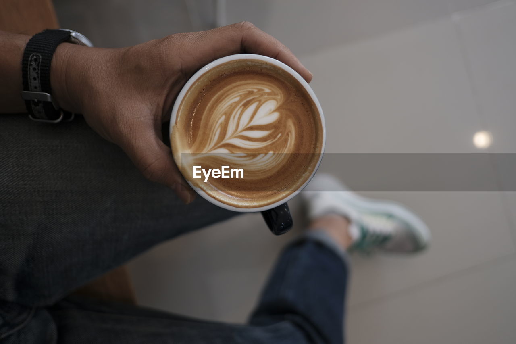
Measured point to point, the white ceramic coffee cup @ (276,64) and the wristwatch @ (42,74) are 0.153 m apart.
The wristwatch @ (42,74) appears at a camera distance of 0.241 m.
The white ceramic coffee cup @ (276,64) has a depth from the camera of 0.224 m.
